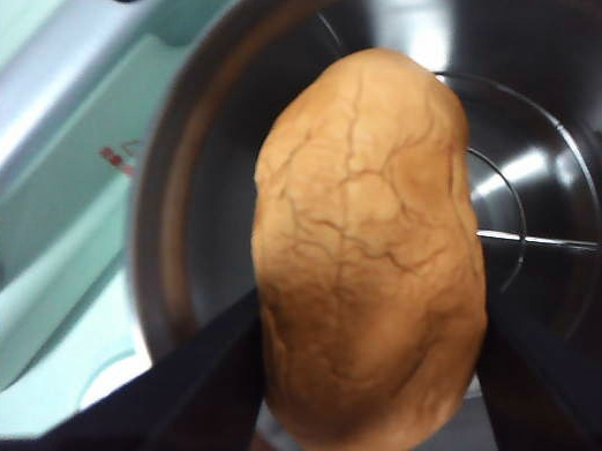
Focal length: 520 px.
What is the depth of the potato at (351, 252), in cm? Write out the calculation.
True span ≈ 4.6 cm
Endpoints: (254, 262), (480, 241)
Span in the image = √((480 − 254)² + (262 − 241)²) = 227 px
Distance = focal length × true span ÷ span in the image = 520 × 4.6 ÷ 227 = 10.5 cm
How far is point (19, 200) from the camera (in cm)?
16.4
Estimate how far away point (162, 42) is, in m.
0.167
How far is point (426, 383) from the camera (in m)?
0.102
